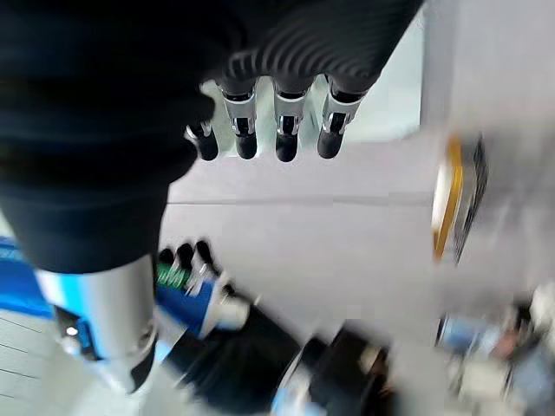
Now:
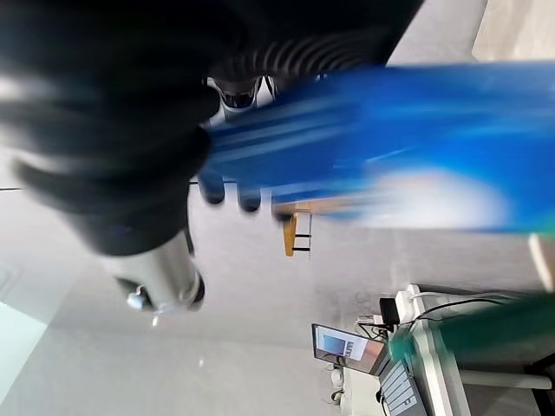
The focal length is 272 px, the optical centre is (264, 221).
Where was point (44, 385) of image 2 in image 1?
hidden
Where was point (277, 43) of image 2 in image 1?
on the gripper
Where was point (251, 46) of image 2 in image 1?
on the gripper
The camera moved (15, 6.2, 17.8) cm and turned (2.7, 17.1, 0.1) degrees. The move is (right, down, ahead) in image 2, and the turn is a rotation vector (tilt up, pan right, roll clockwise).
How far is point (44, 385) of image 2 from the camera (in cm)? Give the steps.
Same point in image 1: hidden, so can't triangulate
Depth by eye ≈ 121.0 cm
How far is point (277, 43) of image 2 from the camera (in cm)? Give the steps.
Same point in image 1: it moves with the camera, so can't triangulate
Depth by eye ≈ 6.4 cm
